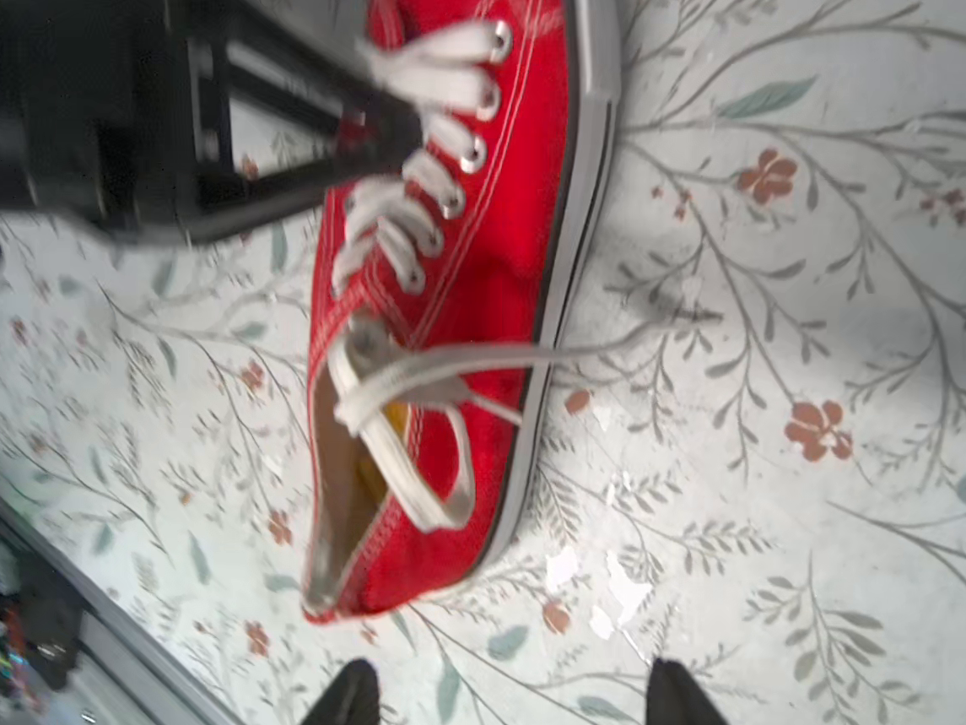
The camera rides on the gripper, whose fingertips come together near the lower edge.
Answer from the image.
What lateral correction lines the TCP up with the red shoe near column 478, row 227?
1.4 centimetres to the left
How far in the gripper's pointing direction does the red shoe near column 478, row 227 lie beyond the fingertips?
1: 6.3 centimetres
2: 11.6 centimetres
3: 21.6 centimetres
2: 11.6 centimetres
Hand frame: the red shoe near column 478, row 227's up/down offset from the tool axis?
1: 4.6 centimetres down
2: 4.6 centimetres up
2: 4.6 centimetres up
